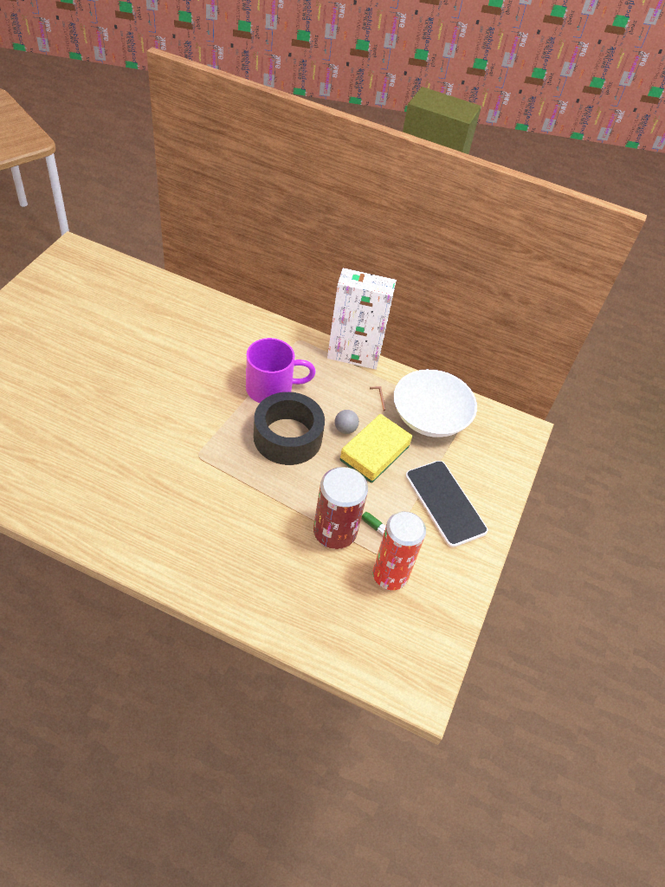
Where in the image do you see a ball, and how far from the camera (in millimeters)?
(346, 421), 1246 millimeters

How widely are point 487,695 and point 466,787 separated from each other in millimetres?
242

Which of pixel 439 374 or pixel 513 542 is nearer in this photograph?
pixel 439 374

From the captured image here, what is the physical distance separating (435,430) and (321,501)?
0.310 meters

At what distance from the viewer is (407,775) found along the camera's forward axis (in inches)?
73.64

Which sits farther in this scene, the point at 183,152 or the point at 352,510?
the point at 183,152

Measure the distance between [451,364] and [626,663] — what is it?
38.79 inches

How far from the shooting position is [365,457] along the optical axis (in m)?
1.213

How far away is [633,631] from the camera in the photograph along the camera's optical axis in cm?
216.9

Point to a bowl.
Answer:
(435, 403)

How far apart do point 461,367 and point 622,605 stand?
92.6cm

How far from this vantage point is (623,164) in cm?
365.1

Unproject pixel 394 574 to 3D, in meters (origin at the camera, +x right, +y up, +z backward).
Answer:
(0.085, -0.180, -1.072)

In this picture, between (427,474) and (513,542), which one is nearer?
(427,474)

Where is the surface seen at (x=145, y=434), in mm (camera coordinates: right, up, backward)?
(-296, 14, -1236)

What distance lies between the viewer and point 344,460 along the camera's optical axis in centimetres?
123.2

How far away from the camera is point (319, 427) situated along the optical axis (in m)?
1.216

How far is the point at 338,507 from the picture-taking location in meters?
1.050

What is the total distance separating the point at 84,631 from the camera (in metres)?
2.005
